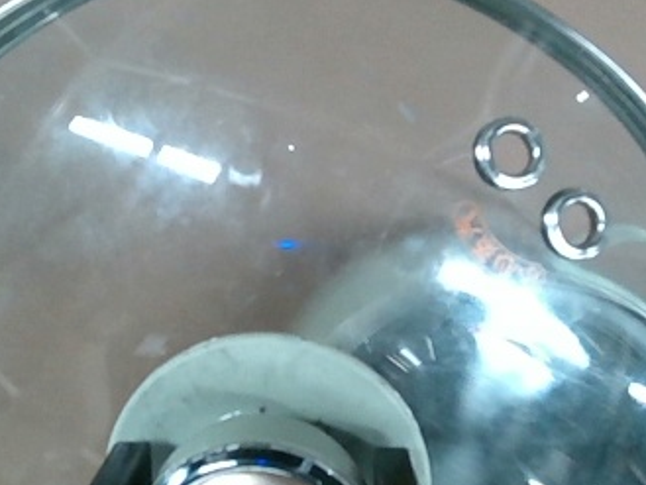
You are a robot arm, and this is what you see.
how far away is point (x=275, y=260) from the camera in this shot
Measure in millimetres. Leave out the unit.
196
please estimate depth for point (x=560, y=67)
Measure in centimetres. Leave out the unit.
16.7
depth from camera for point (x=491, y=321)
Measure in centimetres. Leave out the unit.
19.2
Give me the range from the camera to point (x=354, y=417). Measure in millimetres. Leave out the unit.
149
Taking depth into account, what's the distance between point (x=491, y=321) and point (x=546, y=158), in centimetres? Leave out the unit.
6.6
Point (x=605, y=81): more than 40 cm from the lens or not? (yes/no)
No
